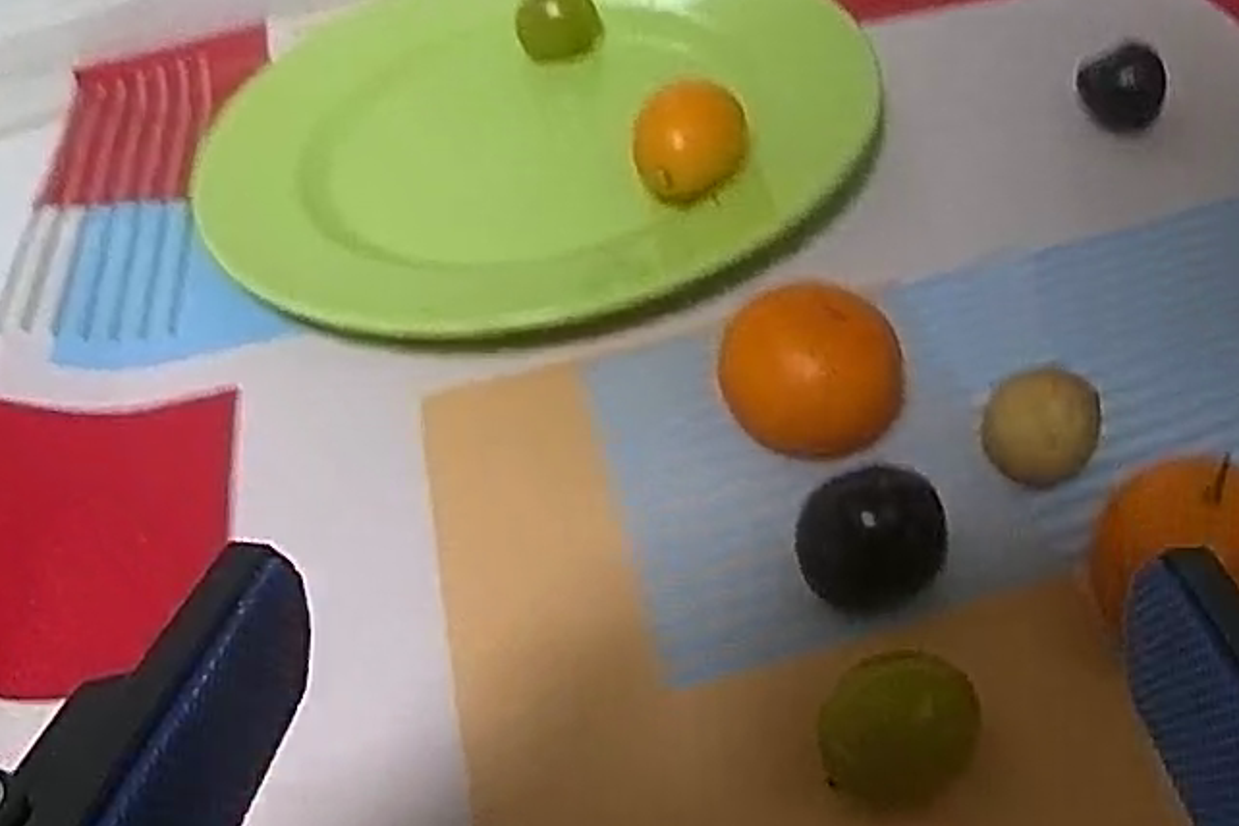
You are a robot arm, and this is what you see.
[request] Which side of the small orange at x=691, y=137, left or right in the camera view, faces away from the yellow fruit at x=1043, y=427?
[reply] left
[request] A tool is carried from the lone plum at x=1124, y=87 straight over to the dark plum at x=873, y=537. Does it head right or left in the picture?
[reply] left
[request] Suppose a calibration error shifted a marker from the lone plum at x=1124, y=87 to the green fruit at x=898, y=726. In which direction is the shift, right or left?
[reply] left
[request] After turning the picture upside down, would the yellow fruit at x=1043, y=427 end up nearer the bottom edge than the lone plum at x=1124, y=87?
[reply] no
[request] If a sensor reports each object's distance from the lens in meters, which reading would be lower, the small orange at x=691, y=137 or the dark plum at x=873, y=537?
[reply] the dark plum
